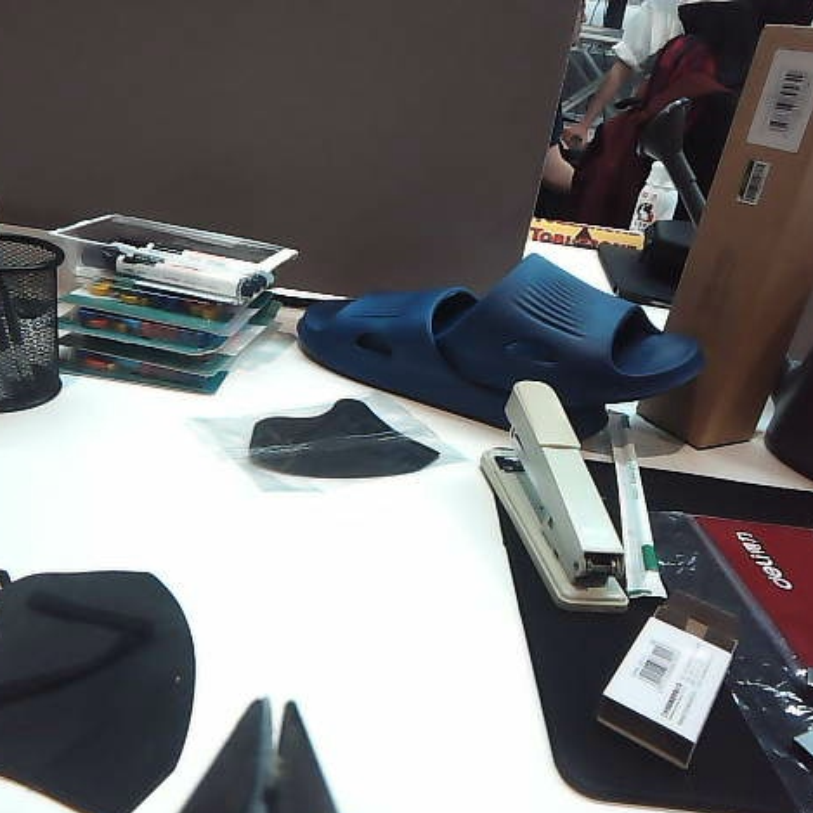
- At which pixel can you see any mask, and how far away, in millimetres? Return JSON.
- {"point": [58, 683], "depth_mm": 313}
